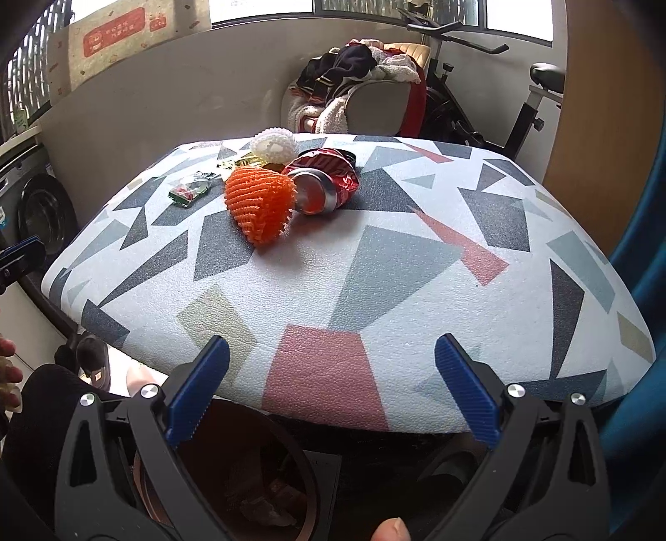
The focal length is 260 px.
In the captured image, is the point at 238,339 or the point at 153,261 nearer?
the point at 238,339

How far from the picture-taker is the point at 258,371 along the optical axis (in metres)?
0.165

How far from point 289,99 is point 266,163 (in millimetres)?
932

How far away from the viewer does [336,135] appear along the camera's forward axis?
0.560 m

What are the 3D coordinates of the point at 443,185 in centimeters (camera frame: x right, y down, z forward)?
(16.6, -12.2, 35.0)

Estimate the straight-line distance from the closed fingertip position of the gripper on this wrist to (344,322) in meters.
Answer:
0.063

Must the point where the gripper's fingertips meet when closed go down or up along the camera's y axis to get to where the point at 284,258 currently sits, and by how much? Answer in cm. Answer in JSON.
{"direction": "up", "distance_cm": 4.4}

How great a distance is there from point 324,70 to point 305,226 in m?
1.022

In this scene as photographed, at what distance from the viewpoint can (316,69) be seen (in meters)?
0.907

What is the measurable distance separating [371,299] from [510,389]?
0.483 ft

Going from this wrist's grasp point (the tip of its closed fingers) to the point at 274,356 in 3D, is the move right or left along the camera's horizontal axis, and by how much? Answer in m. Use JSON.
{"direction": "left", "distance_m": 0.044}

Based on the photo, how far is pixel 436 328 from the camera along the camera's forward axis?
18.1 cm

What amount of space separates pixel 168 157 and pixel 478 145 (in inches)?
40.82

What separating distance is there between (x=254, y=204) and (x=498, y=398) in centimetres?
24.2

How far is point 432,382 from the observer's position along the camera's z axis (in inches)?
5.93

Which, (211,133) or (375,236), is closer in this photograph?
(375,236)

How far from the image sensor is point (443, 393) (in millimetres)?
145

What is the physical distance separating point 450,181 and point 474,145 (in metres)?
0.626

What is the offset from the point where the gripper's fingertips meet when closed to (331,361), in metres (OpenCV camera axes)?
(-0.002, 0.029, 0.039)

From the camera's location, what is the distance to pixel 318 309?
0.202 m

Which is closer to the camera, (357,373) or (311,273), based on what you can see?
(357,373)

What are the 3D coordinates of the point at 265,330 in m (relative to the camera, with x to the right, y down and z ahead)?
(-0.052, 0.049, 0.188)

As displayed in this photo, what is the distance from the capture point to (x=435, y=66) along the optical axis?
0.902 meters

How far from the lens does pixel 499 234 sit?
26.0cm

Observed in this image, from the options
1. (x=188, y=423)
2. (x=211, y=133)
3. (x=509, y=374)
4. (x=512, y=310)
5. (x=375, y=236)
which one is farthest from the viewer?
(x=211, y=133)

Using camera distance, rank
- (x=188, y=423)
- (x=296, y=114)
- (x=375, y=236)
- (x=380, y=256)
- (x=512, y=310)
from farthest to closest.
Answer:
(x=296, y=114) → (x=375, y=236) → (x=380, y=256) → (x=512, y=310) → (x=188, y=423)

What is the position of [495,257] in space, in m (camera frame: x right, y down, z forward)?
(0.172, -0.010, 0.233)
